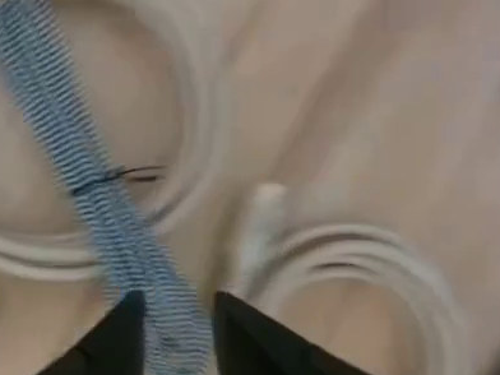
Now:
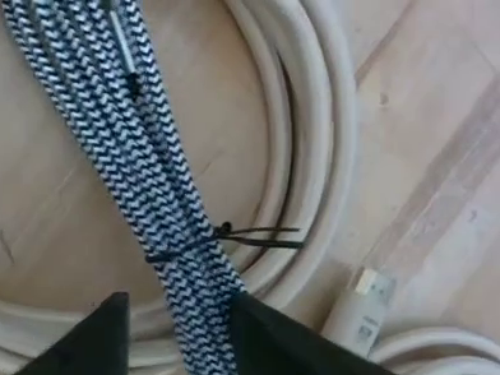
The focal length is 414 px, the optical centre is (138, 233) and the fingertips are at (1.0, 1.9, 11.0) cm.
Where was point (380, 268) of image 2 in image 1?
[277, 180]
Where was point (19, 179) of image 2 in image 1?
[3, 151]
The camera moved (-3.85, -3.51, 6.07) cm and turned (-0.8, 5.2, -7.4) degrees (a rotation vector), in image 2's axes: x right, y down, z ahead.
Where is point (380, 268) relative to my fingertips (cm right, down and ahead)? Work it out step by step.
Match in image 1: (277, 180)
Lens distortion: small
Corrected for the turn = (277, 180) rotated by (0.8, -5.2, 7.4) degrees = (242, 191)
Shift in x = 242 - 380 = -138 px
Pixels from centre = 242 - 138 = 104 px
Depth = (focal length * move right - pixels from centre * move ahead) / shift = (414 * (-3.85) - 104 * 6.07) / (-138) = (-1593.9 - 631.28) / (-138) = -2225.18 / (-138) = 16.1 cm
Right of the camera = (x - centre x) * depth / focal length = (380 - 138) * 16.1 / 414 = 9.4 cm
Down from the camera = (y - centre y) * depth / focal length = (268 - 233) * 16.1 / 414 = 1.4 cm
Offset = (right, down, depth) - fingertips = (9.4, 1.4, 16.1) - (1.0, 1.9, 11.0) = (8.4, -0.5, 5.1) cm
Would closing now pinch that exact spot? no
